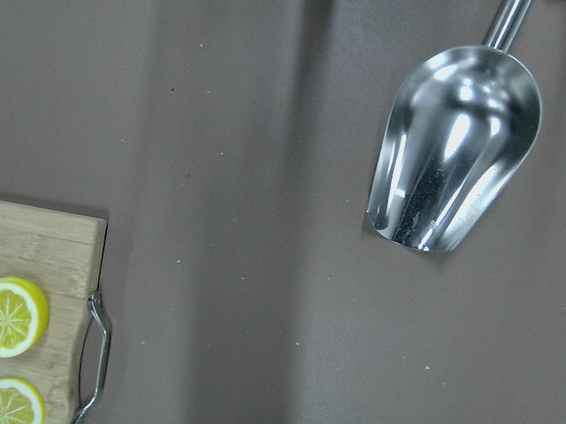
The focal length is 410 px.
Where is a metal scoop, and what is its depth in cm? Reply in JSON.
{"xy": [455, 149], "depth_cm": 29.4}
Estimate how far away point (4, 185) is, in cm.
35.5
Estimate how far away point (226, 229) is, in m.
0.34
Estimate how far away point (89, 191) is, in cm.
34.8
